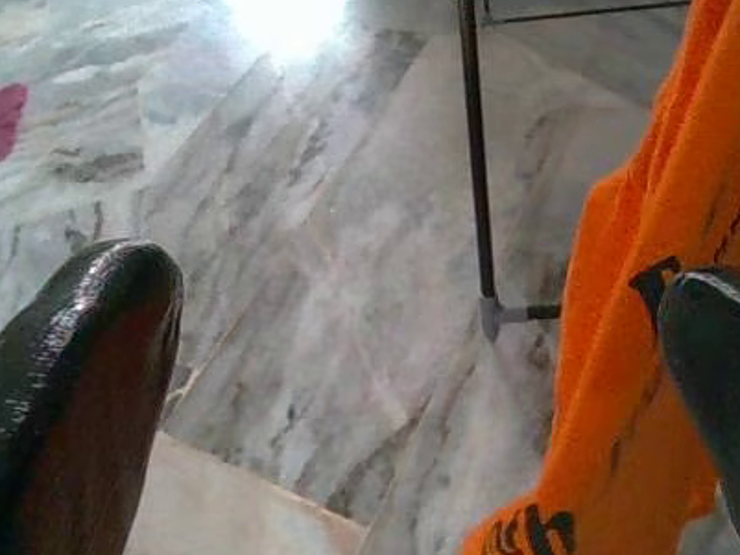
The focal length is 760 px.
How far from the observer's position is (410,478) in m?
0.81

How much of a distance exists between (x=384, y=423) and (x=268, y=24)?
0.82 m

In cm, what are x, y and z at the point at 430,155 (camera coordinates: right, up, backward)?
(8.8, 17.9, -107.7)

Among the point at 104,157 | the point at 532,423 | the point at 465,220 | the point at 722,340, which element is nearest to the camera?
the point at 722,340

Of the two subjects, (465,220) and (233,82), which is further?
(233,82)

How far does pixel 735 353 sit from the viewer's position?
3.30 inches

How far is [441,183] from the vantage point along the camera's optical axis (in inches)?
41.02

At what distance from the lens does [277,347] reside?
3.059 feet

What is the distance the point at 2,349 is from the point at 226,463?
0.82 m

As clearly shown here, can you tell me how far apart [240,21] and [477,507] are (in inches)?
38.91

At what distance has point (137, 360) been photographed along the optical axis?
0.278ft

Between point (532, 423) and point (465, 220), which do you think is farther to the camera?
point (465, 220)

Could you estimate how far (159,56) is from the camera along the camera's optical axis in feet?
4.42

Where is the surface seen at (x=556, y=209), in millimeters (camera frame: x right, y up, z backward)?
(246, 92, -977)

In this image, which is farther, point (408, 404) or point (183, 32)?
point (183, 32)

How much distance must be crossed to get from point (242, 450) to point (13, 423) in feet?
2.71

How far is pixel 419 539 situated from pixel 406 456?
3.52 inches

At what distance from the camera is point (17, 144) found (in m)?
1.26

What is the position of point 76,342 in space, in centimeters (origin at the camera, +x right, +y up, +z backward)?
(-2.8, -0.6, -7.3)

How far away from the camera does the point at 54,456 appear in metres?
0.07

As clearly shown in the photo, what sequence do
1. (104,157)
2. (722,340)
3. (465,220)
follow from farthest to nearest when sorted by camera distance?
(104,157) > (465,220) > (722,340)

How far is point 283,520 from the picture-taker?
0.81 meters

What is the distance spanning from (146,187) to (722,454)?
1.14 m
